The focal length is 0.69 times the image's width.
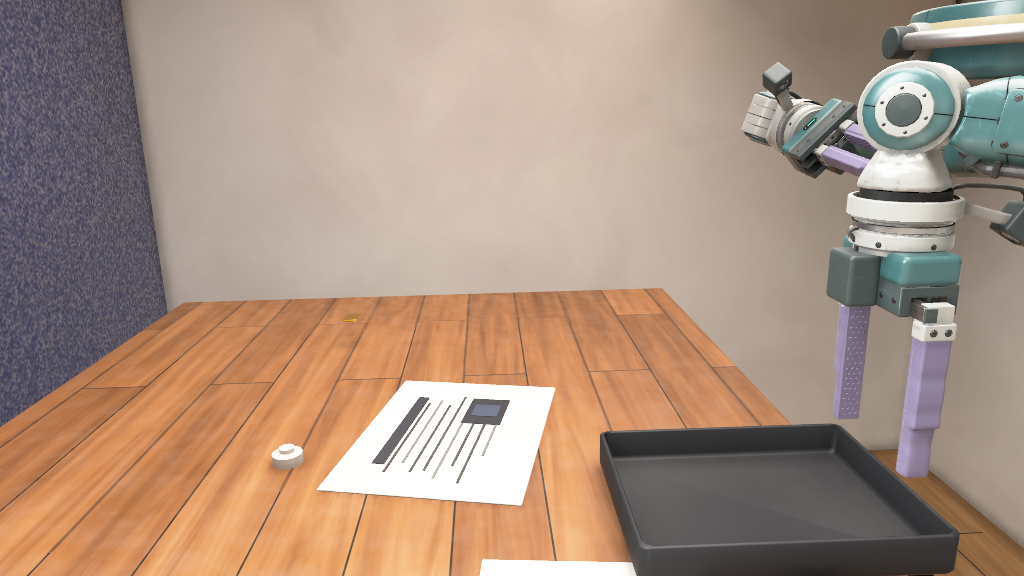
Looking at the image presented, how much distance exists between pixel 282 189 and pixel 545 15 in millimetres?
953

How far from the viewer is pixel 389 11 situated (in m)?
2.092

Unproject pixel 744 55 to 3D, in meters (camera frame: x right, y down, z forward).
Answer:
(0.701, -0.701, 2.163)

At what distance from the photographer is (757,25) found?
7.028 feet

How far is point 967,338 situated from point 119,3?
268.0 centimetres

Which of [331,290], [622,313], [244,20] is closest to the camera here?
[622,313]

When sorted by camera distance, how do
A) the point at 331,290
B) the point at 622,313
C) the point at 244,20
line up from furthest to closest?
the point at 331,290
the point at 244,20
the point at 622,313

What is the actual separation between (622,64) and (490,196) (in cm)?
56.2

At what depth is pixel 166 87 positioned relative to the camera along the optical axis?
212.1cm

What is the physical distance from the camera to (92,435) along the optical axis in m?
1.063

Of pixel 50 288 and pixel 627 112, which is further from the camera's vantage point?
pixel 627 112

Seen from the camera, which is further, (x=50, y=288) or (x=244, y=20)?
(x=244, y=20)

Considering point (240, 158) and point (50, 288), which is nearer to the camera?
point (50, 288)

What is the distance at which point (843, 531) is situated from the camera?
0.779 meters

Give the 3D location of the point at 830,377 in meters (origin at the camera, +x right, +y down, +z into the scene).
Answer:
(1.085, 0.305, 2.443)

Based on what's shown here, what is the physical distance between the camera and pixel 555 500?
0.865 meters

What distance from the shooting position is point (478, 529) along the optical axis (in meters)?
0.810

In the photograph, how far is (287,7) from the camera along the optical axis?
6.819ft

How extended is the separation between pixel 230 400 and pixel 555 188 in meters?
1.318

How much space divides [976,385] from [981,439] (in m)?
0.158

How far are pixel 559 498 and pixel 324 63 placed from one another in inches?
65.74

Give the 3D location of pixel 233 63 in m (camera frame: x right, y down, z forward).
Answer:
(-0.820, -0.661, 2.112)

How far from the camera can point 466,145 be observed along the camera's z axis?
7.212ft
